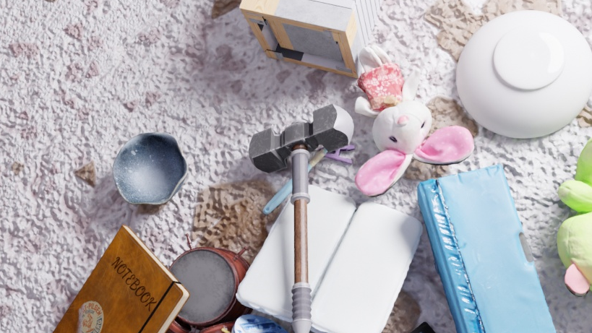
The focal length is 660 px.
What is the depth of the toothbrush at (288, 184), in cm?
91.3
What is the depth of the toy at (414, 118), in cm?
87.7
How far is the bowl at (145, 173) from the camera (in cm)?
94.5
